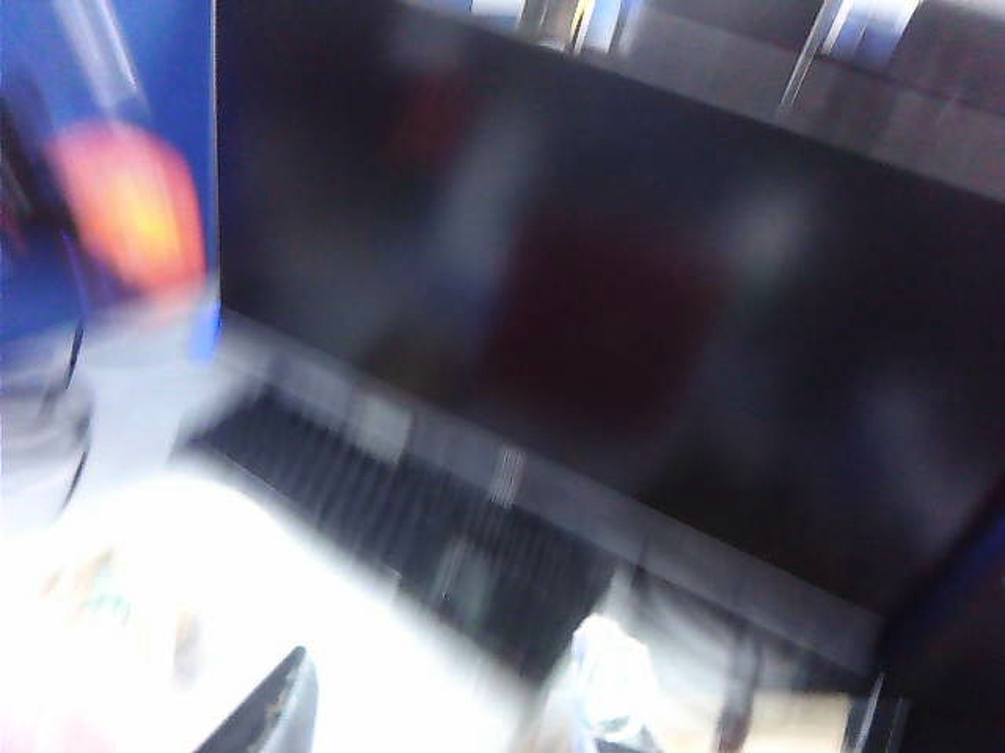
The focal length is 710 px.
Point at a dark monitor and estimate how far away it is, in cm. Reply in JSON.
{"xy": [734, 317], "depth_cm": 46.4}
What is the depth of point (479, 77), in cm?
45.9
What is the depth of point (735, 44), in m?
0.696
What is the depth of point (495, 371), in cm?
55.6
